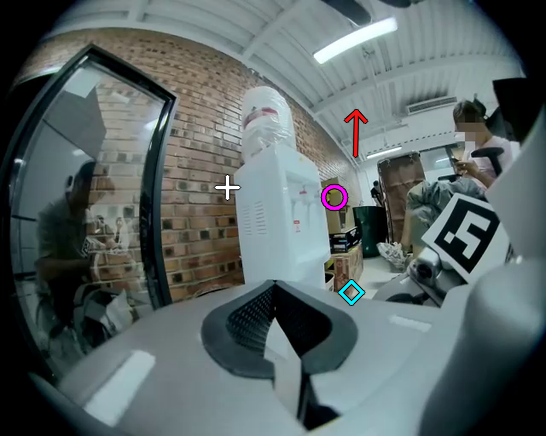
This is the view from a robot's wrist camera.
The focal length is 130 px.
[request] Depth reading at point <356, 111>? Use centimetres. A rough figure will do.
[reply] roughly 233cm
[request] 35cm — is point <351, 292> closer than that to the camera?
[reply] no
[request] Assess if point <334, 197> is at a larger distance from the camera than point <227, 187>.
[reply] yes
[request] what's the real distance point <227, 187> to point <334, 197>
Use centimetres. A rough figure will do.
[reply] roughly 83cm
